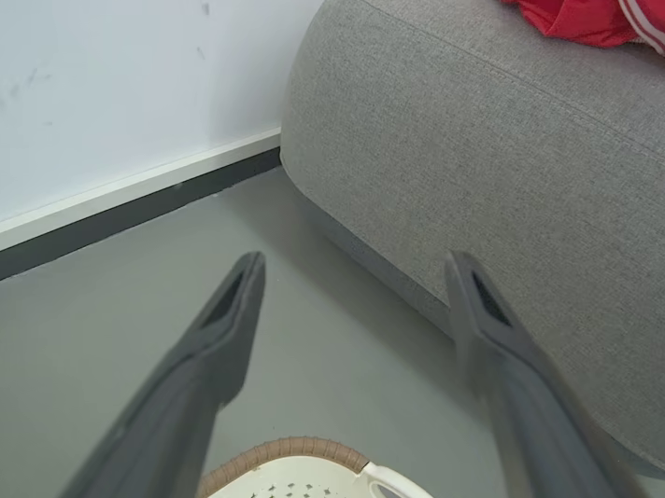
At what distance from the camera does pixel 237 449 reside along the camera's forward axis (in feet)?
1.391

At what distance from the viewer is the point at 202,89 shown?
0.548m

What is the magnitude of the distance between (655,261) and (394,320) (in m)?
0.305

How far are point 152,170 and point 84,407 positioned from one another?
28.1 cm

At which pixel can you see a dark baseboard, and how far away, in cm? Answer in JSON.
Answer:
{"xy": [39, 249], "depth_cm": 51.2}

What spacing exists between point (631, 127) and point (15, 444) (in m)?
0.561

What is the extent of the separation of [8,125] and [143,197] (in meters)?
0.173

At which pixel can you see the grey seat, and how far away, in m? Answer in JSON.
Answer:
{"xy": [594, 204], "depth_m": 0.321}

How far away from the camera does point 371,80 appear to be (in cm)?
40.9

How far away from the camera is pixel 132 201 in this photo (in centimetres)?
56.3

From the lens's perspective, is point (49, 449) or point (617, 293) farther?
point (49, 449)

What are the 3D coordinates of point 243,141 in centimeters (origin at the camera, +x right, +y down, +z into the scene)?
(-12.3, -15.1, 64.1)

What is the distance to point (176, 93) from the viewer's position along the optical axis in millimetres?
527

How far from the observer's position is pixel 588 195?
0.322 m

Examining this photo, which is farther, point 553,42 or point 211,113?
point 211,113

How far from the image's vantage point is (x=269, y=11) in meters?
0.550

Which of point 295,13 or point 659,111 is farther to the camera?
point 295,13

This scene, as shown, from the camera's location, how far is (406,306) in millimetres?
573

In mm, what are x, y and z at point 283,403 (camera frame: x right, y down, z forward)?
(-49, 159, 464)
